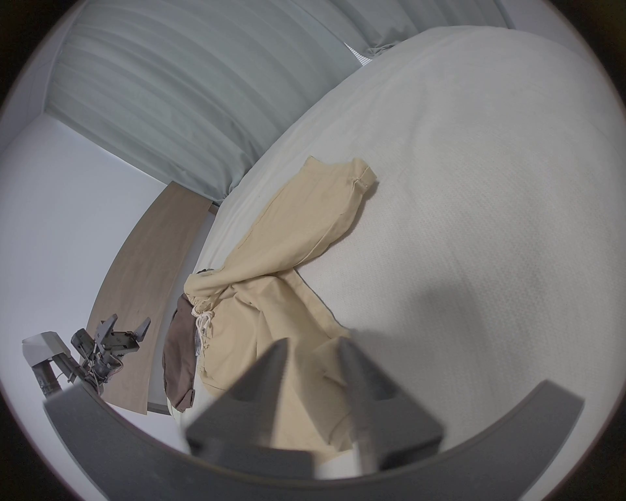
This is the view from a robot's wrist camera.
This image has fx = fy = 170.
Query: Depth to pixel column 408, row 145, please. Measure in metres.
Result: Approximately 0.156 m.
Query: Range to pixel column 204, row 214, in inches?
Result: About 45.9 in.
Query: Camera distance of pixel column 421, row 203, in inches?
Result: Around 4.8 in.
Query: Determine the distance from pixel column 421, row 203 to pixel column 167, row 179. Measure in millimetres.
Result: It's about 1616 mm.
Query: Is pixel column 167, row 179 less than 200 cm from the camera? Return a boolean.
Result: true
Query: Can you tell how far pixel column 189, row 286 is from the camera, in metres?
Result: Its depth is about 0.296 m.
